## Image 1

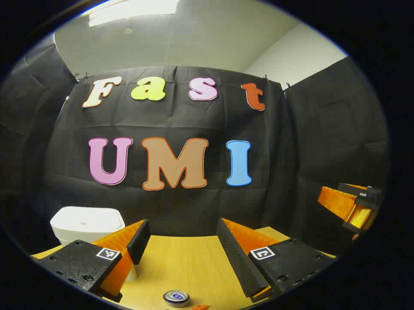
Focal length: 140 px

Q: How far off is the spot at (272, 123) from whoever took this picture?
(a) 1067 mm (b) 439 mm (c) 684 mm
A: c
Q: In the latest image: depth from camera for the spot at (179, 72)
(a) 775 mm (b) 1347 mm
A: a
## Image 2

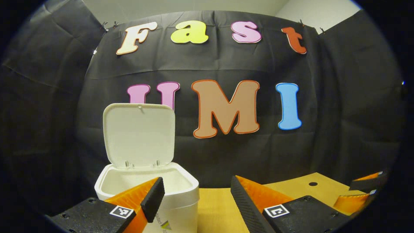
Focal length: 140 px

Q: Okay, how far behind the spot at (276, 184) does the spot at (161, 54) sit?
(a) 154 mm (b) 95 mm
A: b
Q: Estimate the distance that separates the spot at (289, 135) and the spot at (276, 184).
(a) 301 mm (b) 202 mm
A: a
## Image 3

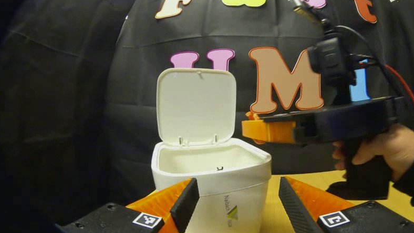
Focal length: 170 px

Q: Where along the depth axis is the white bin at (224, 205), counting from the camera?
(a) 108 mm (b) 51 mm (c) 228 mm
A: c
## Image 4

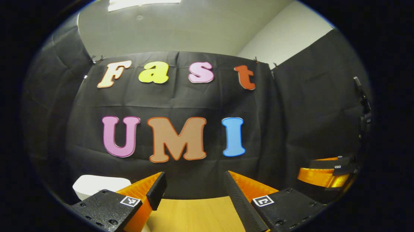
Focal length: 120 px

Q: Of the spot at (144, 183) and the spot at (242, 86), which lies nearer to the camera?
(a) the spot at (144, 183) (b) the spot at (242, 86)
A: a
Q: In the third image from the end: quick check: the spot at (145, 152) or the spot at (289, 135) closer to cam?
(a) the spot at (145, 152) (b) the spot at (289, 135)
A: a
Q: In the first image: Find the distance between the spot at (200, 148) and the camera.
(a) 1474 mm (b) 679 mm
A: b
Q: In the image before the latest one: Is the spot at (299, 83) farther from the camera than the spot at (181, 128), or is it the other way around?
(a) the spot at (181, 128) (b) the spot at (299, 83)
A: b
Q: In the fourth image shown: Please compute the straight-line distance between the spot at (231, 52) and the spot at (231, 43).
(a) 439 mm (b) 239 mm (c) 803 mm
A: b
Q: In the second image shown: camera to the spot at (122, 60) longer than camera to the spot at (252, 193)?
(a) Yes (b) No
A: a
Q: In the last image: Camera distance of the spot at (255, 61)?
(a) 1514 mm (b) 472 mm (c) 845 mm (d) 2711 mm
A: c
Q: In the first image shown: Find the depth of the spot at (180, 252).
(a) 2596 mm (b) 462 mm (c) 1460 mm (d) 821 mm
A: b
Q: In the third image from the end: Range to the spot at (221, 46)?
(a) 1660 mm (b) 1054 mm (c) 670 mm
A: c
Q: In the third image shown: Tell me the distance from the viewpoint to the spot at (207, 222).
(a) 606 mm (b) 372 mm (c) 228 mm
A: c
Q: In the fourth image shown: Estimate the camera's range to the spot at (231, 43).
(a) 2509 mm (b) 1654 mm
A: b
